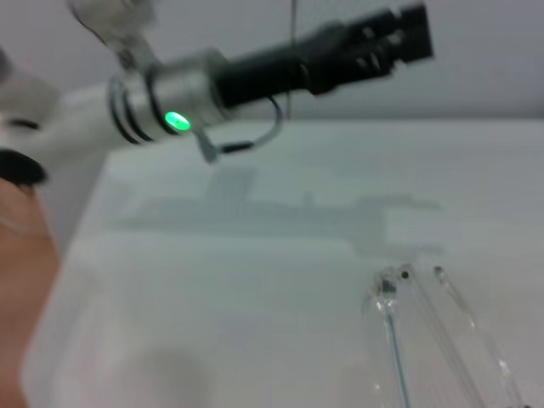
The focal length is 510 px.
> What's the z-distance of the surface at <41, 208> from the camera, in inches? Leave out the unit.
32.8
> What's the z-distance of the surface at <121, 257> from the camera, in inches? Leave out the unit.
18.3
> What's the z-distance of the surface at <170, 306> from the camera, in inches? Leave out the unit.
16.7
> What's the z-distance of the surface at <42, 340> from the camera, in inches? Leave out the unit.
15.5
